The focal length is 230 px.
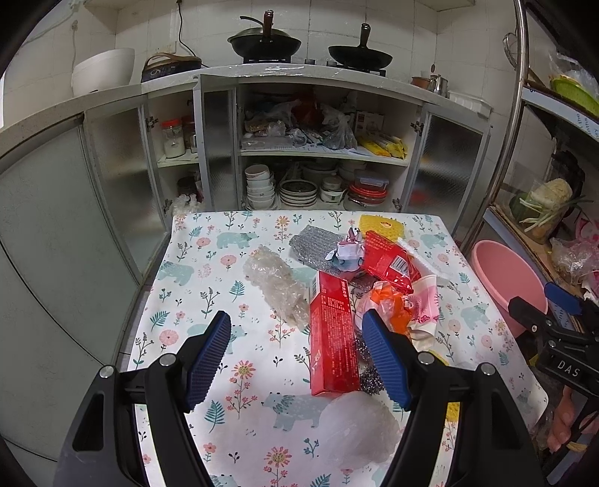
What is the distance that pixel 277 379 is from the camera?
0.197 meters

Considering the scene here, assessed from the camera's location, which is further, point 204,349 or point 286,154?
point 286,154

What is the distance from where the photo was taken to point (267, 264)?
243mm

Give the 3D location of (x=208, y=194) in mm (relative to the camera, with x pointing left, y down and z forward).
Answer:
(220, -148, 529)

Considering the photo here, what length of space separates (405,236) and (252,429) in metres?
0.375

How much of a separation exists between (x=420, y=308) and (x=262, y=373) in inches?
7.30

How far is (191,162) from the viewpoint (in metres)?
0.850

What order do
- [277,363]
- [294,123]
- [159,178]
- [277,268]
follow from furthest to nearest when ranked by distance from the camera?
[294,123] → [159,178] → [277,268] → [277,363]

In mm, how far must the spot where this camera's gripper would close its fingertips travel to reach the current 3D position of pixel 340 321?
102

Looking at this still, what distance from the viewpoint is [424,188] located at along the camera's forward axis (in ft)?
2.761

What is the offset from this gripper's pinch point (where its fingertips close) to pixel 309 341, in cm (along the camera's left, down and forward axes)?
(-1.2, 5.6, 9.9)

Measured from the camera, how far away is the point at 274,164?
4.069 feet

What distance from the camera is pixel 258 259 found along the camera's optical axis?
24.7 centimetres

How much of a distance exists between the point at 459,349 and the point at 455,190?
0.643 metres

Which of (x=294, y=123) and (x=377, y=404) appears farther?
(x=294, y=123)

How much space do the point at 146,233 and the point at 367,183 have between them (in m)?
1.038

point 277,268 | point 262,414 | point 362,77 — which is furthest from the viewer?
point 362,77

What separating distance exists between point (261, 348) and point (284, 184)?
3.644ft

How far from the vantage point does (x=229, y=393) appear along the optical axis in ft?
0.595

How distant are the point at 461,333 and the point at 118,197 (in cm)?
93.8

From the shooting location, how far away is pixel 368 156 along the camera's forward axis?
93.7cm

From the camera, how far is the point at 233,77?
594 millimetres

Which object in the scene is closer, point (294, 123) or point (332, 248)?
point (332, 248)

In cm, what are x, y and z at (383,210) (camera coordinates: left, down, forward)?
(-44.5, -22.9, 113.1)

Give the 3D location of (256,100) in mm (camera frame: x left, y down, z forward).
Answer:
(227, -846, 1058)

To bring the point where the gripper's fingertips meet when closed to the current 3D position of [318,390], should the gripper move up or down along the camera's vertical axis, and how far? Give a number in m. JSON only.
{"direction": "down", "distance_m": 0.077}

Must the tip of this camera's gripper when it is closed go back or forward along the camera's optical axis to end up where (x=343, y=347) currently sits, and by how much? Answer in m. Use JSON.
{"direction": "forward", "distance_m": 0.066}
